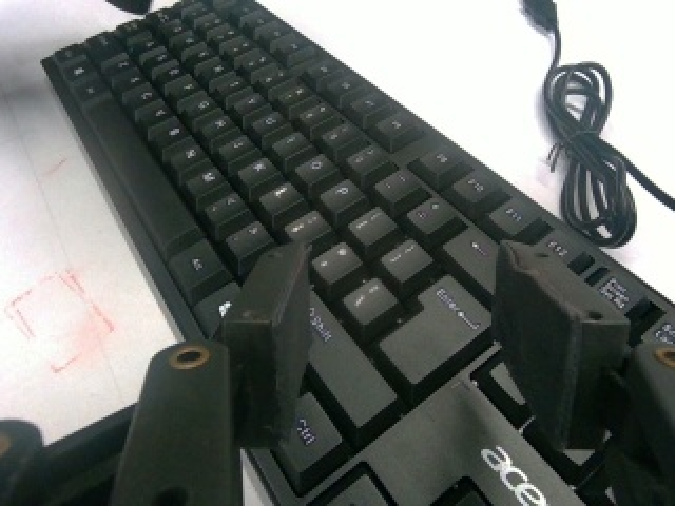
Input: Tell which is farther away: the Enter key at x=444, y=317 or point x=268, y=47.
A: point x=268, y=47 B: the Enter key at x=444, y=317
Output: A
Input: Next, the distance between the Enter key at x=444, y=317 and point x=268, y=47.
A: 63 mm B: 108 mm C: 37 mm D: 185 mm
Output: D
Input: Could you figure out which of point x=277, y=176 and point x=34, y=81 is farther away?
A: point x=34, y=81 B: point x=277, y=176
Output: A
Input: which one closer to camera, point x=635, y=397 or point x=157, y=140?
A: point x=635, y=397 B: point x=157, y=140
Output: A
